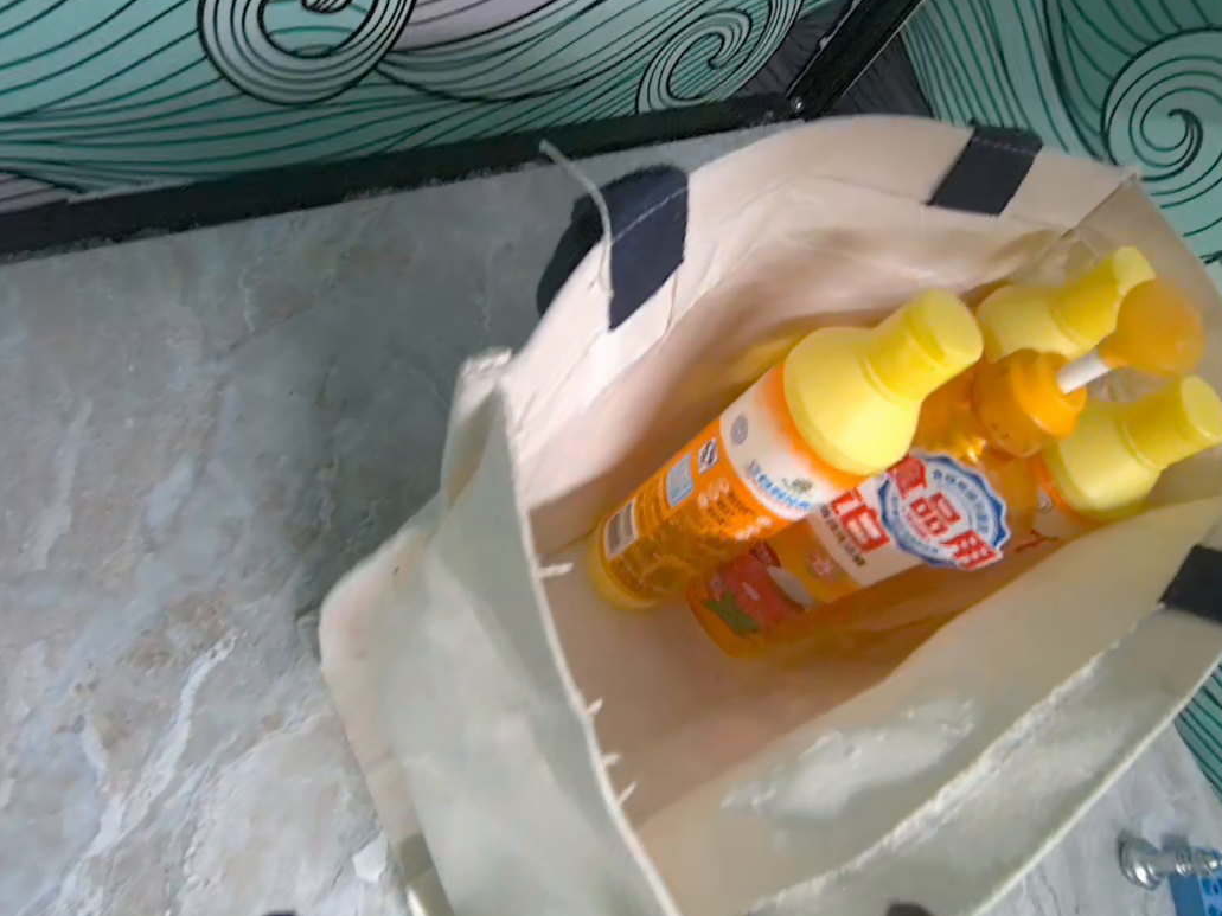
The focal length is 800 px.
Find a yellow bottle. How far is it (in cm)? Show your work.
Location: (814, 430)
Opposite edges: (747, 390), (818, 507)
Apparent size = √((818 - 747)² + (507 - 390)²) = 137 px
Physical size ≈ 5.1 cm
Distance from the camera = focal length · physical size / apparent size = 800 · 5.1 / 137 = 29.8 cm
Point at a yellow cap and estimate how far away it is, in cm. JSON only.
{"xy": [1131, 441], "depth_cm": 32.5}
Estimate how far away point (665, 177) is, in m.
0.22
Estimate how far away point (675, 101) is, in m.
0.66
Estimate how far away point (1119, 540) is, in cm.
32.3
